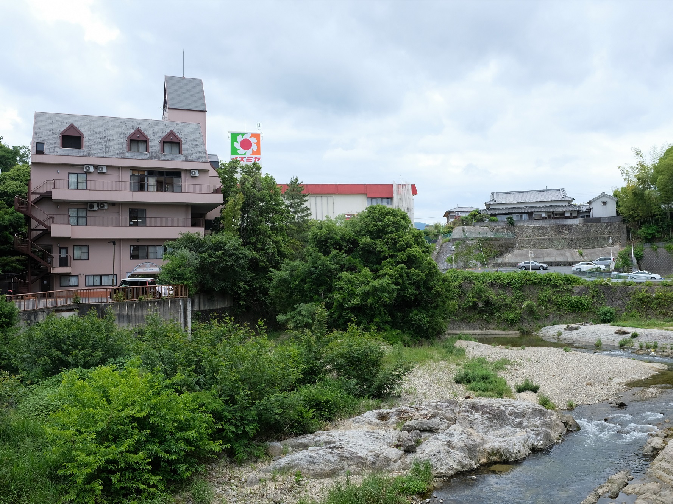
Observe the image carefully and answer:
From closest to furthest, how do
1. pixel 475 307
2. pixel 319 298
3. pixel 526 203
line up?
pixel 319 298 < pixel 475 307 < pixel 526 203

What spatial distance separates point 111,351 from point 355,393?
8333mm

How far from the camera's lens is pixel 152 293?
88.5 feet

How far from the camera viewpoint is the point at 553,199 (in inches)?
2854

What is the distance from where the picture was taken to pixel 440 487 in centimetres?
1212

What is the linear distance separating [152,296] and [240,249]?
6809 millimetres

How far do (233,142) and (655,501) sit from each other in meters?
66.0

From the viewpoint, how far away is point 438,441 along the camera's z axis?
13903 mm

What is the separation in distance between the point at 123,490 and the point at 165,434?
1.28 metres

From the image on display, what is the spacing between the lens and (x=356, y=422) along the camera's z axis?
15.4 meters

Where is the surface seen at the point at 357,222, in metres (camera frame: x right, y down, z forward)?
(1.43, -2.04, 33.44)

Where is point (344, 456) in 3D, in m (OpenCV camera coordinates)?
(0.22, 5.34, 12.79)

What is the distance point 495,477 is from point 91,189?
3448 centimetres

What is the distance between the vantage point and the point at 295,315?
28909 millimetres

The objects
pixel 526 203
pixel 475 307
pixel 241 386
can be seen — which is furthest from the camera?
pixel 526 203

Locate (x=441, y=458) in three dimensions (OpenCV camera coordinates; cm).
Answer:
(281, 553, 1308)

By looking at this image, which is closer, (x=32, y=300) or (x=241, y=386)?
(x=241, y=386)

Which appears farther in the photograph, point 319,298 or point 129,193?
point 129,193

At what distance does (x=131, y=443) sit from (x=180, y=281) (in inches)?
833

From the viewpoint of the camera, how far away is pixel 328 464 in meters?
12.5

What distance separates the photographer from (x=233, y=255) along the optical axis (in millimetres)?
31588

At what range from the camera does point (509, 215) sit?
7191cm

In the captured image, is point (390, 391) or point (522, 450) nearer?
point (522, 450)
